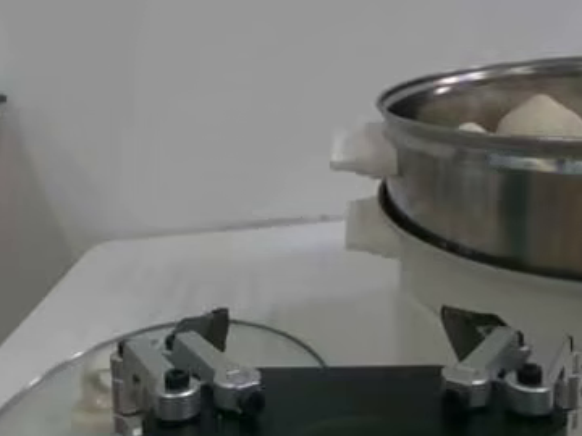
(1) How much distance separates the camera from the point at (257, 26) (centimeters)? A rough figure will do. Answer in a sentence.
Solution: The camera sees the point at (257, 26) at a depth of 66 cm.
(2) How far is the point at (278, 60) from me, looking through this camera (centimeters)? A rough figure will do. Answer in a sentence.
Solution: The distance between the lens and the point at (278, 60) is 67 cm.
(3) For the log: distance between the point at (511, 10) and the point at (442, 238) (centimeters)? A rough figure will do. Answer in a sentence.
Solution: The 3D distance between the point at (511, 10) and the point at (442, 238) comes to 45 cm.
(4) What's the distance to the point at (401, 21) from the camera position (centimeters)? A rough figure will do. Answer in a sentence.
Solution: The point at (401, 21) appears at a camera distance of 65 cm.
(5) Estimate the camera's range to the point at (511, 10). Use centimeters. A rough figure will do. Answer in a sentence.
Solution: The range from the camera to the point at (511, 10) is 63 cm.
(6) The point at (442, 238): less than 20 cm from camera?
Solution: no
